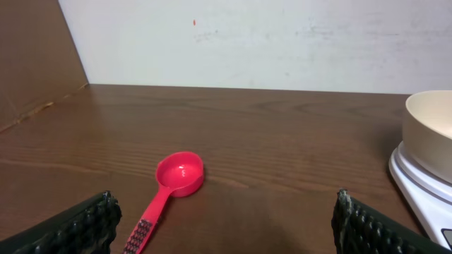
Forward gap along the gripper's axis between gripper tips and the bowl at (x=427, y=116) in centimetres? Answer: roughly 23.6 cm
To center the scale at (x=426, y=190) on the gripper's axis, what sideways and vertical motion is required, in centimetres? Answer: right 23.7 cm and down 11.4 cm
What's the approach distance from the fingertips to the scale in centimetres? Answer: roughly 14.0 cm
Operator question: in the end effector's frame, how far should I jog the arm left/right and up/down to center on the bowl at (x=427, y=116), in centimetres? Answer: right 29.3 cm and down 6.0 cm
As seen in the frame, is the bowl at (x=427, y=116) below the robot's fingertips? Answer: no
